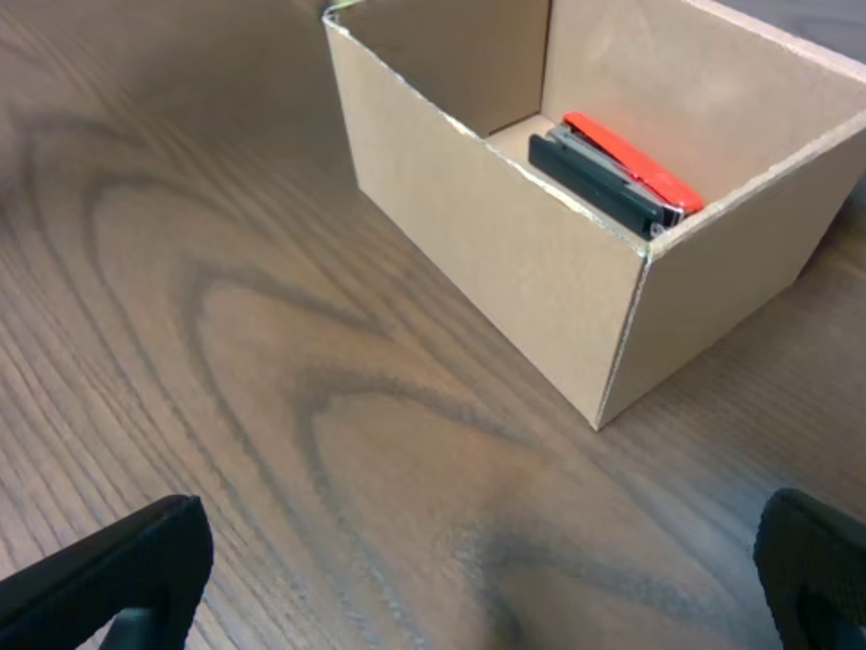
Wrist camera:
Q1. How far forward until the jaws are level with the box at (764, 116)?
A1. 7.7 inches.

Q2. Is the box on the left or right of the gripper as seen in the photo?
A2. Right.

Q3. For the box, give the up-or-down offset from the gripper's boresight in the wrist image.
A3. Up by 1.9 inches.

